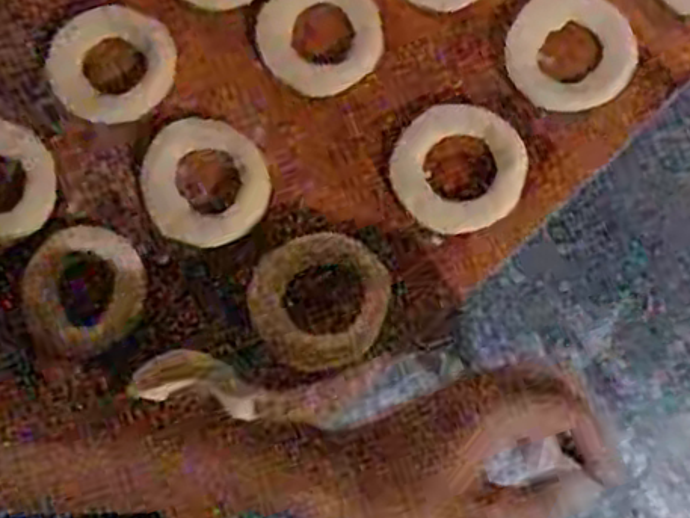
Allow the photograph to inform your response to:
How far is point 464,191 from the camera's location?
569mm

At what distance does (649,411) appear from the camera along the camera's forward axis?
21.15 inches

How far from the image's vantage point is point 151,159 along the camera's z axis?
0.596 meters

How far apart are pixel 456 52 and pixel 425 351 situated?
0.586ft

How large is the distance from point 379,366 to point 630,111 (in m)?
0.209

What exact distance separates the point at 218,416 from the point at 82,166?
6.81 inches

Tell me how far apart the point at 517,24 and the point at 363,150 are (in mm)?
118

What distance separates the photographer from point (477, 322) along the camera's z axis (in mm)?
558

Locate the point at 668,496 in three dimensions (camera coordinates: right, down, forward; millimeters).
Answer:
(175, 129, 529)

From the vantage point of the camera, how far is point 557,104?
58.1cm

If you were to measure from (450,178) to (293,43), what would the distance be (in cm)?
12.8

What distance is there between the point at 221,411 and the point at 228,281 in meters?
0.076

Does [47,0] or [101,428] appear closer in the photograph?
[101,428]

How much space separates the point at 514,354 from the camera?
1.806 feet

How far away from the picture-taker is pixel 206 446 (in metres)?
0.553

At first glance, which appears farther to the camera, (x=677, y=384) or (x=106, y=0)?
(x=106, y=0)

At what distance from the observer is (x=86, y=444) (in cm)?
55.0

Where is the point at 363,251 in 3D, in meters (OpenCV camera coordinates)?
(0.011, -0.004, 0.576)

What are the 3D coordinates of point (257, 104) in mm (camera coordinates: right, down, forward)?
(-53, -93, 595)

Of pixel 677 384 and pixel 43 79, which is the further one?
pixel 43 79

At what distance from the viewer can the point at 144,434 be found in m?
0.555
